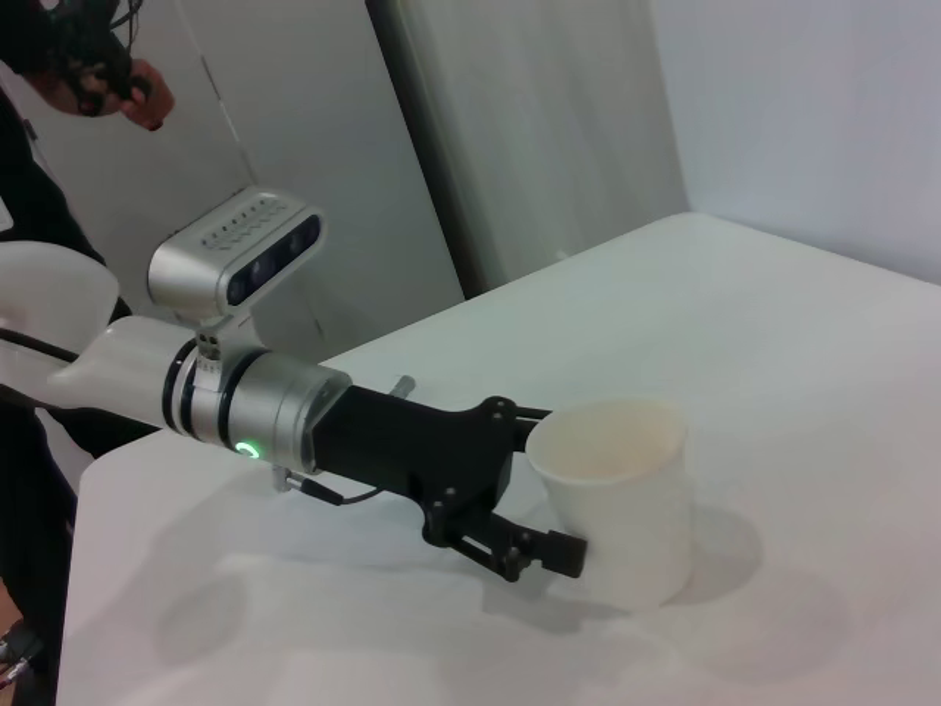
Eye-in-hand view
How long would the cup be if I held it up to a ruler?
I'd say 3.8 in.
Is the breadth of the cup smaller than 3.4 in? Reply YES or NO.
YES
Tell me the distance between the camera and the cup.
I'd say 15.1 in.
